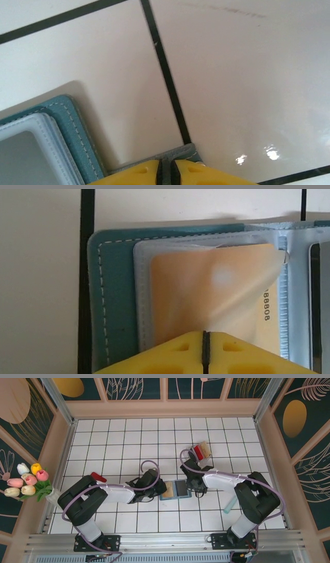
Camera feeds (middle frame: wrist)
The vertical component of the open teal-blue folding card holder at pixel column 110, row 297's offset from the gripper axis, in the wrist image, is 2 cm up.
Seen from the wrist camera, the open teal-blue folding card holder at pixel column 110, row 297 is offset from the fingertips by 3 cm left.
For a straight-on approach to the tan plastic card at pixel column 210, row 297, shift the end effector 0 cm right and 1 cm up.
